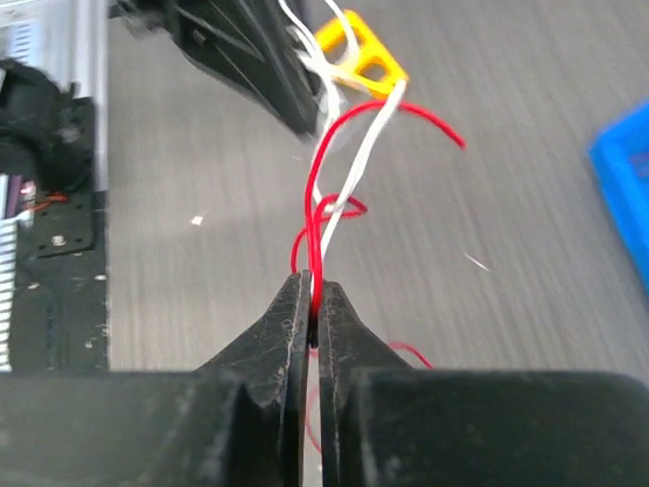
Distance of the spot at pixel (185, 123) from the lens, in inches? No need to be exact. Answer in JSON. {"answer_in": 23}
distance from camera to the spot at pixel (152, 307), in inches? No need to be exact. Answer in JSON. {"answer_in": 20}
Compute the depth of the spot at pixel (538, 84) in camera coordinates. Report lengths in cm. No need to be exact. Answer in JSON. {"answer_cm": 57}
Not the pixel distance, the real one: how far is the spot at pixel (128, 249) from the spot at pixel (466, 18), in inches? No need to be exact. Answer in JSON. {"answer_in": 19}
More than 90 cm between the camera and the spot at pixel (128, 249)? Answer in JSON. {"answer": false}
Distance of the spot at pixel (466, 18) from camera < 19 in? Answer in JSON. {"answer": false}
